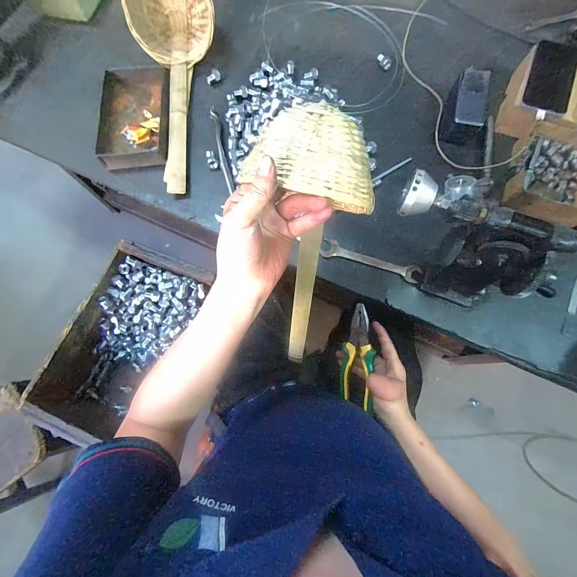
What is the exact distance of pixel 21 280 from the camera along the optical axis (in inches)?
38.57

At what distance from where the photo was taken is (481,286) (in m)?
0.44

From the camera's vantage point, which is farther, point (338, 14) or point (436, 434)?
point (436, 434)

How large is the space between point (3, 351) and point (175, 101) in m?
1.05

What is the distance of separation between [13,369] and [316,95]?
1.32 metres

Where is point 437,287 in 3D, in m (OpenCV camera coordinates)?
(0.250, -0.001, 0.460)

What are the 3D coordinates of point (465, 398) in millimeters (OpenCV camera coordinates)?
(653, 407, 1015)

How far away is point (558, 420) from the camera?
2.712 feet

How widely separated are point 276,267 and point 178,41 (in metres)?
0.68

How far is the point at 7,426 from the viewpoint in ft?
2.04

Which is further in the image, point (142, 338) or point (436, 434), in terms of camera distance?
point (436, 434)

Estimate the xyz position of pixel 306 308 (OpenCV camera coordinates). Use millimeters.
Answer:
(31, 34, 477)

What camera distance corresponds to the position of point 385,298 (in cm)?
46.5

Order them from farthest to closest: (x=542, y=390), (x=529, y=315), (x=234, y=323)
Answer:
(x=542, y=390) → (x=529, y=315) → (x=234, y=323)

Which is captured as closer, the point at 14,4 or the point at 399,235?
the point at 399,235

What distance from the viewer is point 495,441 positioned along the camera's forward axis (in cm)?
92.7

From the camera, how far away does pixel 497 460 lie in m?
0.93

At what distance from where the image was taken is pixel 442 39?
591 millimetres

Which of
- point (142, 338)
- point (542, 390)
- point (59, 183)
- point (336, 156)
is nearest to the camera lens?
point (336, 156)

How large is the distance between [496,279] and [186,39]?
804mm

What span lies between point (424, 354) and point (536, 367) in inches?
26.72

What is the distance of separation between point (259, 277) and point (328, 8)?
74.8 cm

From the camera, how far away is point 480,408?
98.5cm
